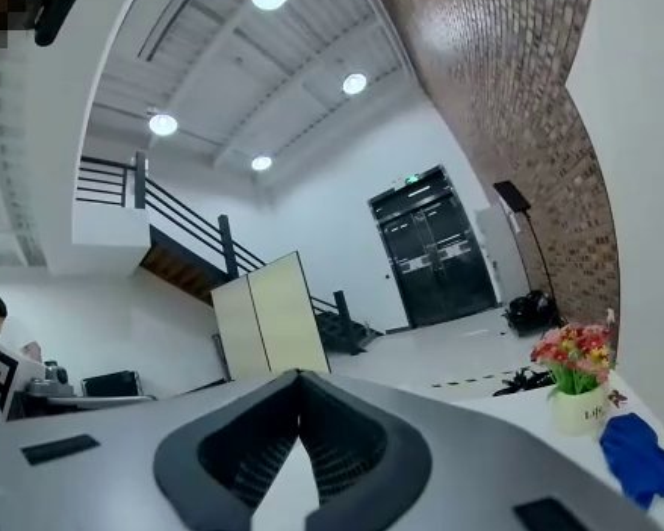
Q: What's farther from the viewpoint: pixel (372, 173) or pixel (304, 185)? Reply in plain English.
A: That's pixel (304, 185).
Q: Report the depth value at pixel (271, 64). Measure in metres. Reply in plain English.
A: It's 3.69 m away.
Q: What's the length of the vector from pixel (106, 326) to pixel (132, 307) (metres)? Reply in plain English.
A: Estimated: 0.56 m.
